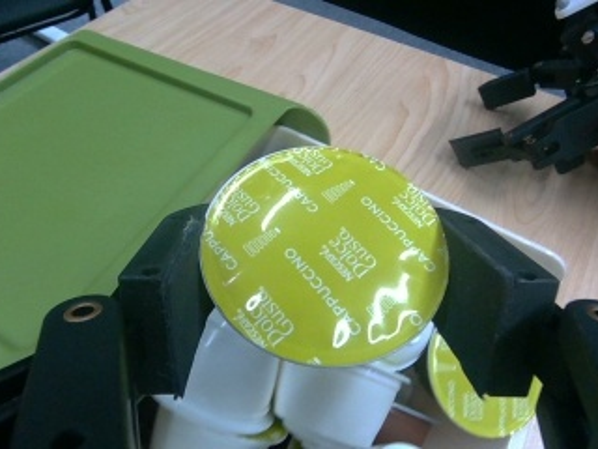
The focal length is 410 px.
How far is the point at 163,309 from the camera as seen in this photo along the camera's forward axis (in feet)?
0.224

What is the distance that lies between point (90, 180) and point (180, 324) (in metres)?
0.094

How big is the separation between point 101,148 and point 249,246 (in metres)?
0.108

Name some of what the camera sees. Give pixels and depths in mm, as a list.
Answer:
- yellow-green foil lid [324,255]: 75 mm

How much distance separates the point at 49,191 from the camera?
5.54 inches

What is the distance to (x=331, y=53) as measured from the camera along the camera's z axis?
0.415 m

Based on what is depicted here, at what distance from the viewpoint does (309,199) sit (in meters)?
0.081

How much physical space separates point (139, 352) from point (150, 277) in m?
0.015

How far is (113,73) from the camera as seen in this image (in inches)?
7.18

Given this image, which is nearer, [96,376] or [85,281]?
[96,376]

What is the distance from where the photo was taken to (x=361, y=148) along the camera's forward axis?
1.106 ft

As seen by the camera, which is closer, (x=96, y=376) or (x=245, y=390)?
(x=96, y=376)

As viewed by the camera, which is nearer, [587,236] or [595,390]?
[595,390]

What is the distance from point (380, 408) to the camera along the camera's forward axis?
142 millimetres

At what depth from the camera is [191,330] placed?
8.1cm

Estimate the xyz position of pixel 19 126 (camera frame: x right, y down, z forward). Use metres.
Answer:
(-0.115, -0.041, 0.161)

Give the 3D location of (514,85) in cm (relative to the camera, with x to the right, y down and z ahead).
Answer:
(18.1, -11.7, 34.8)

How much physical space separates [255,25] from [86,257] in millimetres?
392
